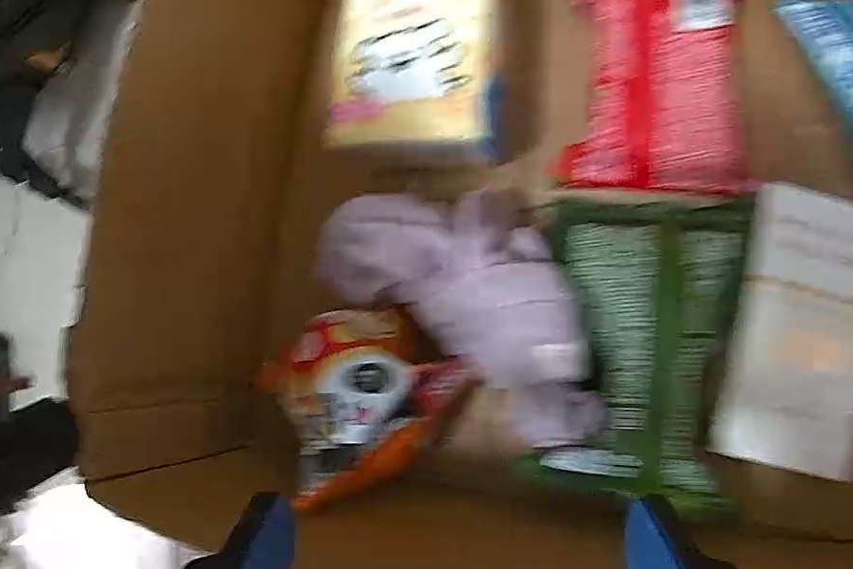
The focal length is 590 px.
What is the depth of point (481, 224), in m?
0.203
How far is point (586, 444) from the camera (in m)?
0.187
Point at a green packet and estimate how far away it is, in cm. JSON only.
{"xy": [635, 323], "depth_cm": 17.9}
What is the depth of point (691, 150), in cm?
18.9
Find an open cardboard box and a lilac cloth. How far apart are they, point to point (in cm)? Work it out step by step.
Open cardboard box: at (177, 237), depth: about 21.6 cm
Lilac cloth: at (473, 294), depth: about 19.7 cm
Gap in the image plane: about 12.0 cm
Depth gap = 21.6 - 19.7 = 1.9 cm
Distance = sqrt(gap in the image plane^2 + depth gap^2) = sqrt(12.0^2 + 1.9^2) = 12.1 cm
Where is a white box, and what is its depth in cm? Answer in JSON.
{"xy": [798, 323], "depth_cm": 18.6}
